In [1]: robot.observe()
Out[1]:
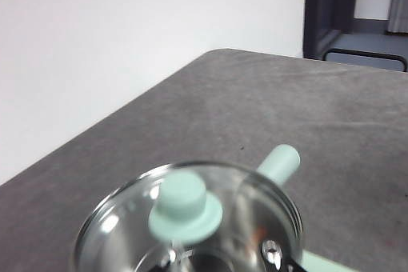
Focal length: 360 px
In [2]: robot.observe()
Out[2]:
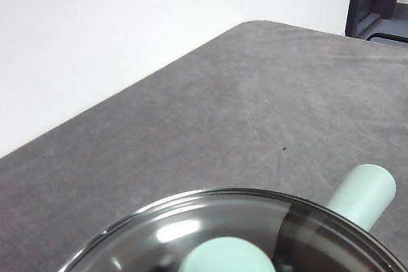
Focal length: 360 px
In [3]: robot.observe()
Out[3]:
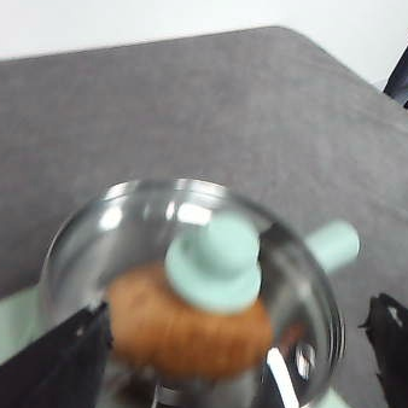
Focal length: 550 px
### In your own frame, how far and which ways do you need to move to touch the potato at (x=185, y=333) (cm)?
2.8 centimeters left, 9.3 centimeters down and 12.2 centimeters forward.

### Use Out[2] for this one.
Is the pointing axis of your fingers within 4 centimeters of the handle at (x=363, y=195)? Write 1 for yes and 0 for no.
0

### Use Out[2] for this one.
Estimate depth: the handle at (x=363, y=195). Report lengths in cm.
Roughly 22.2 centimeters.

